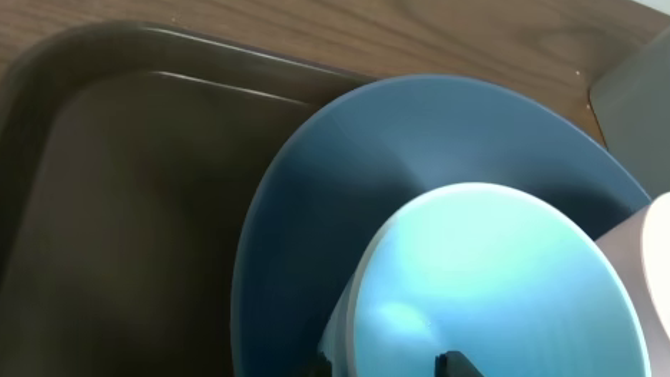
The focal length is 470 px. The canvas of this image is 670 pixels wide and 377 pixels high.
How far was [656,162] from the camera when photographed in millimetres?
264

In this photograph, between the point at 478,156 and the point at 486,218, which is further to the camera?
the point at 478,156

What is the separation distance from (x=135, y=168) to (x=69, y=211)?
1.07 inches

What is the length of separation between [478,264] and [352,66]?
152mm

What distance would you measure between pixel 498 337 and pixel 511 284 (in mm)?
19

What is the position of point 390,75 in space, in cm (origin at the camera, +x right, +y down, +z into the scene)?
(3.1, -6.3, 26.1)

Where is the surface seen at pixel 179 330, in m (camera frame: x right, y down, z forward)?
(-0.052, 0.048, 0.161)

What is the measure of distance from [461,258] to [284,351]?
0.063 m

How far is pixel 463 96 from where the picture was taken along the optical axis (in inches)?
7.91

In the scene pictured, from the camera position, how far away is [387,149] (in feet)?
0.654

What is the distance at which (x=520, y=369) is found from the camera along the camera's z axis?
13.0cm

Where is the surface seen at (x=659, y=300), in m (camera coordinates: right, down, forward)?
(0.090, 0.031, 0.118)

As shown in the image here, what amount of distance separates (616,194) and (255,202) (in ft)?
0.566

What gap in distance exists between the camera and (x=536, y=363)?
127 mm

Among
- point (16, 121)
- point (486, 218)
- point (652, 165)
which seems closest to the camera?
point (486, 218)

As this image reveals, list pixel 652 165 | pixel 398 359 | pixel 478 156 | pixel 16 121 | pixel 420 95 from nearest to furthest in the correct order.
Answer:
pixel 398 359, pixel 16 121, pixel 420 95, pixel 478 156, pixel 652 165

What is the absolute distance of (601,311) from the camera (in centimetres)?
11.5

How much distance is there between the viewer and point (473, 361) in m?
0.144

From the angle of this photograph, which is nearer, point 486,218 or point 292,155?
point 486,218

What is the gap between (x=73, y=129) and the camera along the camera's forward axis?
0.601 feet

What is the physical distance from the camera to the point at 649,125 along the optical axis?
0.272 metres

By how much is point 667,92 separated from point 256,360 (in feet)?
0.931

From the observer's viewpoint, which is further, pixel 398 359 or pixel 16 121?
pixel 16 121
